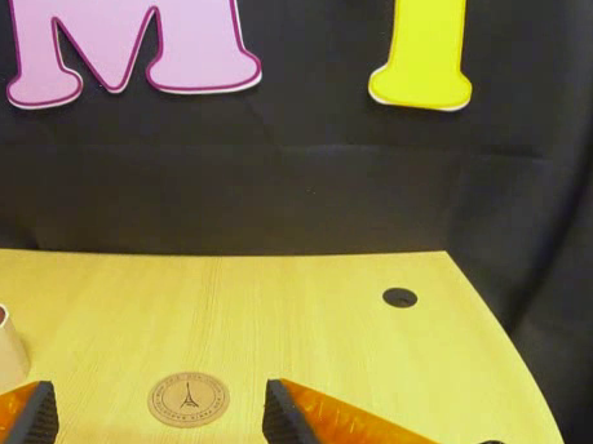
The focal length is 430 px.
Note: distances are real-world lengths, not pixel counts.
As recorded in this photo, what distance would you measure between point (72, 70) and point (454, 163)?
1.937 feet

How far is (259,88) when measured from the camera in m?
0.529

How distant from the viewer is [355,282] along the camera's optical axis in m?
0.658

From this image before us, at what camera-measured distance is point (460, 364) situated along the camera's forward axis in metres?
0.482

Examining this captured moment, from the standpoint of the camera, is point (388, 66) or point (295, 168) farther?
point (295, 168)

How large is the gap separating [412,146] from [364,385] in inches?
15.02

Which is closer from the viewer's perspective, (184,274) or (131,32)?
(131,32)

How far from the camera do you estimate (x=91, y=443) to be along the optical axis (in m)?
0.320

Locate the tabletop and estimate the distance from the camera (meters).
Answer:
[295, 325], 0.545 meters

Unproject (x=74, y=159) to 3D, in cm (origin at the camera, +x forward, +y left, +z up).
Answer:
(54.0, 32.1, 10.6)

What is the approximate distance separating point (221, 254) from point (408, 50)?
46.7 centimetres

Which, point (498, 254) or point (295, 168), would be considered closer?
point (295, 168)

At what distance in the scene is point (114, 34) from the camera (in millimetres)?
447

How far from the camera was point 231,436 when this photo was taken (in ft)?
1.190

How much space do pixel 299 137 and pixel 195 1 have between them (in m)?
0.251

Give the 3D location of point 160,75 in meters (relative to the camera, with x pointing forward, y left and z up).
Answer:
(0.492, 0.166, 0.219)

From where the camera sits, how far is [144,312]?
533 millimetres

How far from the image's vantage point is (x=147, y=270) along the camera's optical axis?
637mm
